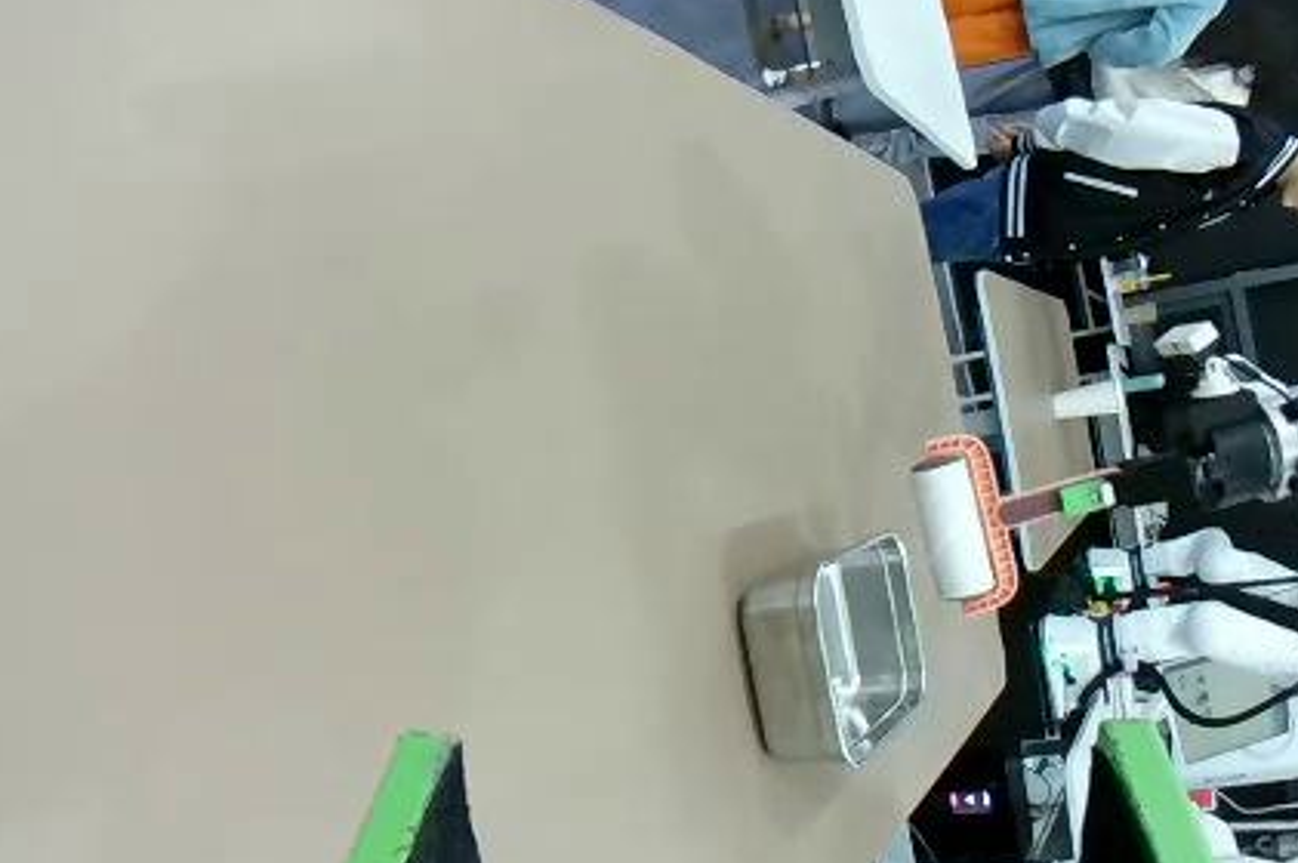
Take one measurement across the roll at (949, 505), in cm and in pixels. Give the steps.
True size: about 10.5 cm
Edge pixels: (938, 457), (970, 595)
Apparent size = sqrt((970 - 938)^2 + (595 - 457)^2) = 142 px
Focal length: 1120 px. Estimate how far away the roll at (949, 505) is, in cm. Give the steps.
Depth = focal length * true size / apparent size = 1120 * 10.5 / 142 = 82.8 cm
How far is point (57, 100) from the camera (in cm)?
28.7
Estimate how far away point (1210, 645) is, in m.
2.067
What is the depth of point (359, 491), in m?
0.392
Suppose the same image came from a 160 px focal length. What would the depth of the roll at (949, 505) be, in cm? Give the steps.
Depth = focal length * true size / apparent size = 160 * 10.5 / 142 = 11.8 cm
